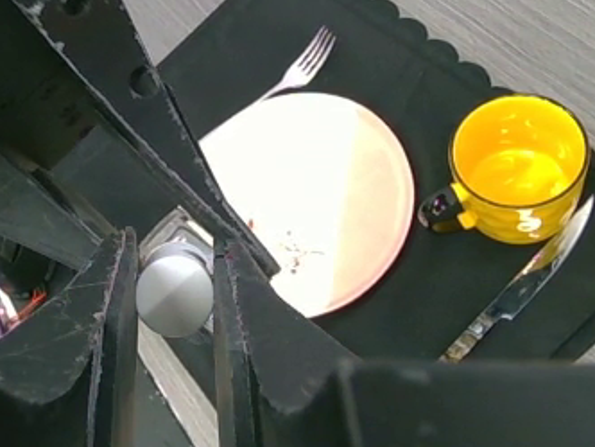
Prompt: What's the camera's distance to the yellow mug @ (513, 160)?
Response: That's 22.6 in.

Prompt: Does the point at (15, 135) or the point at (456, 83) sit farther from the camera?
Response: That's the point at (456, 83).

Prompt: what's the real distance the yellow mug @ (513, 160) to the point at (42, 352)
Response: Best guess: 21.0 in.

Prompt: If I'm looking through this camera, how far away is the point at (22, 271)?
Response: 24.5 in or so.

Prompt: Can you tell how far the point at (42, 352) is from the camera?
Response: About 3.3 in.

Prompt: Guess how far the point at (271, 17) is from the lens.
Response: Somewhere near 27.8 in.

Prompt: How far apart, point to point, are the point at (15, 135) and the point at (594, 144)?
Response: approx 19.8 in

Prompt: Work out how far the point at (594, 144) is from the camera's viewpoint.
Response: It's 23.0 in away.

